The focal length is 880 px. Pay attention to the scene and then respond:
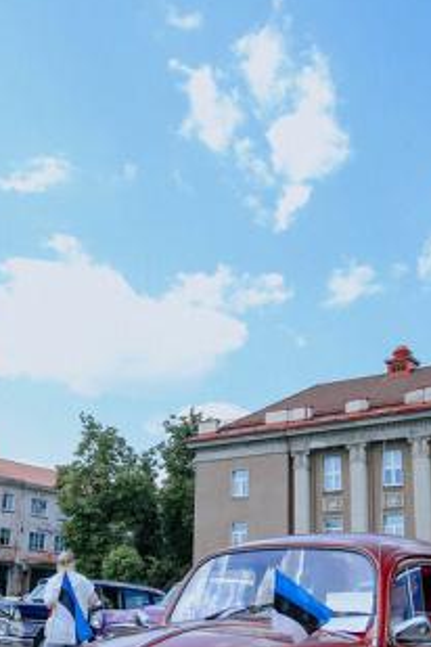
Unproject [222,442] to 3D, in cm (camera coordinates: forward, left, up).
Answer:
(4740, -32, -647)

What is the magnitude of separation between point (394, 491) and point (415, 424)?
3217mm

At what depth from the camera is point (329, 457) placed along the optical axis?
4361 centimetres

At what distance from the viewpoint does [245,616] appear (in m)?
4.34

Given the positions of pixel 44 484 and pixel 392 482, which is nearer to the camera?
pixel 392 482

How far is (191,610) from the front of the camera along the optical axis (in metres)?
4.68

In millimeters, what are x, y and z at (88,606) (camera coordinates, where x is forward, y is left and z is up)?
(9037, 1316, -2935)

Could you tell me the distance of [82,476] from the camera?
49.8 meters

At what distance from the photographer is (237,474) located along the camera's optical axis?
1828 inches

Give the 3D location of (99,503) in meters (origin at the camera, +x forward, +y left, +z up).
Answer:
(49.23, 6.58, -10.22)

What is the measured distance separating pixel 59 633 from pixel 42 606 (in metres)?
5.02

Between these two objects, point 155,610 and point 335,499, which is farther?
point 335,499

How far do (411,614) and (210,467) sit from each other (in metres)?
43.7

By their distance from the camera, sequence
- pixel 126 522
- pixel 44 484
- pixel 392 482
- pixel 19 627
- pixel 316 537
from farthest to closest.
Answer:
pixel 44 484
pixel 126 522
pixel 392 482
pixel 19 627
pixel 316 537

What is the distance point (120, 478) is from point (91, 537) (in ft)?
12.0

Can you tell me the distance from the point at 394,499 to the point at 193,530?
43.8 feet

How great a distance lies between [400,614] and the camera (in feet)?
14.1

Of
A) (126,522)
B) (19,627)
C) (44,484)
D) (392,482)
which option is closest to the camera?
(19,627)

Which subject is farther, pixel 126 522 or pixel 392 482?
pixel 126 522

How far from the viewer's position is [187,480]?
52.6 m

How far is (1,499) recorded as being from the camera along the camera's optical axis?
60.5 meters

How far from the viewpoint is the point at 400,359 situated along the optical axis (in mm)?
47706

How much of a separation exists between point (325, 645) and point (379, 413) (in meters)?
38.6
